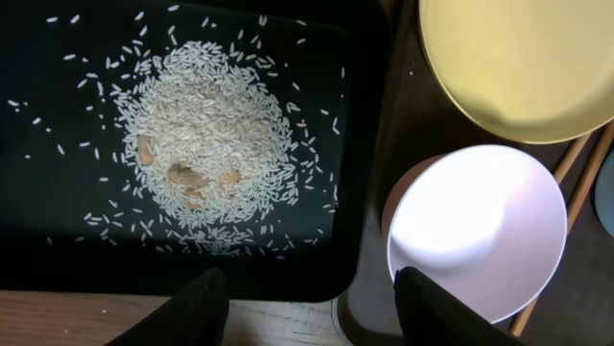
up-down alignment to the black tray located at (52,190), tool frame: Down: 3 centimeters.
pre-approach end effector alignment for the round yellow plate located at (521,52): Right: 15 centimeters; up: 5 centimeters.
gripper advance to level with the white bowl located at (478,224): 13 centimeters.
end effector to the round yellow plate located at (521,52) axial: 17 centimeters.
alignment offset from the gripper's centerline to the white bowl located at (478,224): Right: 13 centimeters; down: 7 centimeters.
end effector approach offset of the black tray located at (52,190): 11 centimeters.
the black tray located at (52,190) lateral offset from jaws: Left: 17 centimeters.
